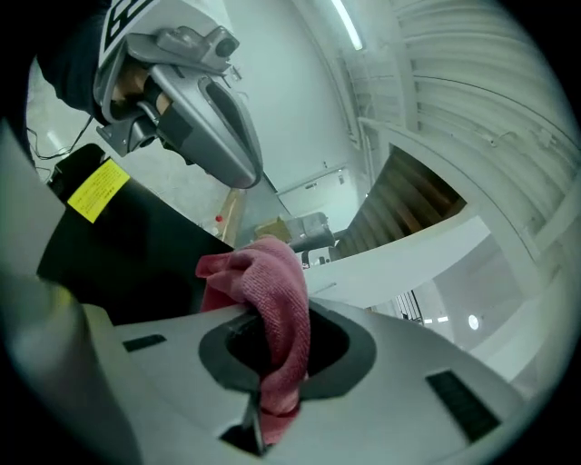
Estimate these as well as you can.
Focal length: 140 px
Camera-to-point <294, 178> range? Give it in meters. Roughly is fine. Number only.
3.4
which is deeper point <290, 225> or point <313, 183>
point <313, 183>
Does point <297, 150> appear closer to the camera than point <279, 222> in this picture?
No.
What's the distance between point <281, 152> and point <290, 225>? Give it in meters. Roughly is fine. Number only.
1.7
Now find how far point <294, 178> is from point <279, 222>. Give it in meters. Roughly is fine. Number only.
1.9
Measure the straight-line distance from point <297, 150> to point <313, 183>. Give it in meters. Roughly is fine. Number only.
1.0
